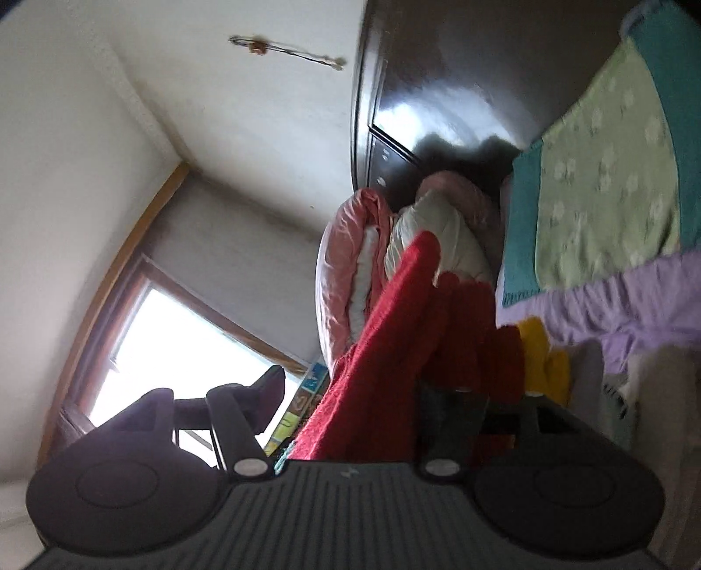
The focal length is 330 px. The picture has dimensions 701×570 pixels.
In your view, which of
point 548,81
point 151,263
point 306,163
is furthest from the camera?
point 151,263

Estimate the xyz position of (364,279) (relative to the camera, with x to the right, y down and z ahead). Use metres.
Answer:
(0.037, -0.041, 0.750)

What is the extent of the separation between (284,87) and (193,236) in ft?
4.67

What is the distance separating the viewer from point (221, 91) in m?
0.98

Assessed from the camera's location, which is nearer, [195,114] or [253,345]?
[195,114]

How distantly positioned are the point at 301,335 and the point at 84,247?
1.48 meters

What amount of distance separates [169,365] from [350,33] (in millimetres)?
2047

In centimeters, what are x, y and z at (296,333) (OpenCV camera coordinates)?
(-29.1, 19.9, 181.6)

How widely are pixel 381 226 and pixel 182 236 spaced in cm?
175.9

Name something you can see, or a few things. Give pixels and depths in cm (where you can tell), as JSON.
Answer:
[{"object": "red sweater", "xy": [394, 316]}, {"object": "teal-edged green blanket", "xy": [604, 184], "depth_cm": 23.0}]

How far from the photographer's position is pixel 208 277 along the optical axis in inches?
75.01

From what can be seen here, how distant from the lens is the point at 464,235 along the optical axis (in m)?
0.53

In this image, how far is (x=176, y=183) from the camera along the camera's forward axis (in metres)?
1.94

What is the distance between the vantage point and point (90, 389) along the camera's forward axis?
174.6 cm

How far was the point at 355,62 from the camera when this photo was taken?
60.3cm

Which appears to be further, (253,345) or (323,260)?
(253,345)

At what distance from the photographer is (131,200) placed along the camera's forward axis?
5.690 ft

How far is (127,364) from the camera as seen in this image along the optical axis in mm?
1876
